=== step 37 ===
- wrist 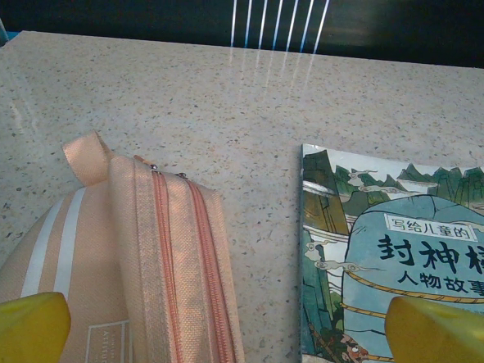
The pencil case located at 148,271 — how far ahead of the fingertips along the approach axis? 1.4 inches forward.
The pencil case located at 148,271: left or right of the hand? It's left for the pencil case located at 148,271.
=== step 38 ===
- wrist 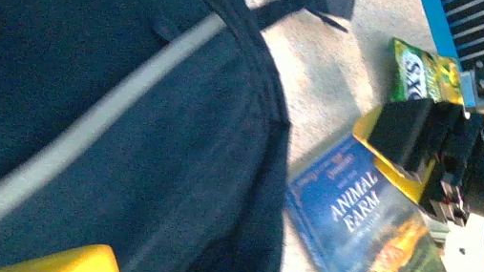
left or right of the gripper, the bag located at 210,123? Going by the photo, left.
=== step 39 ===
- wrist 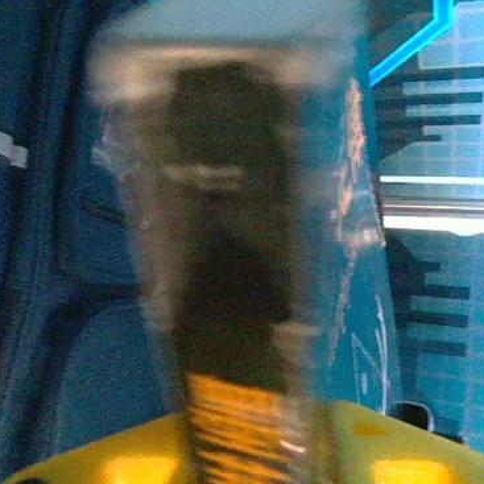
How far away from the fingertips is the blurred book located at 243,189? approx 2.5 inches
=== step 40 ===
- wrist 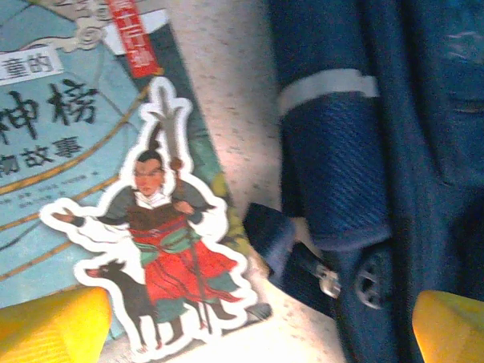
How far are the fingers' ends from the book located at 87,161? Close to 4.5 inches.
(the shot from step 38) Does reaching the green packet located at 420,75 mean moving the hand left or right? I'm going with right.
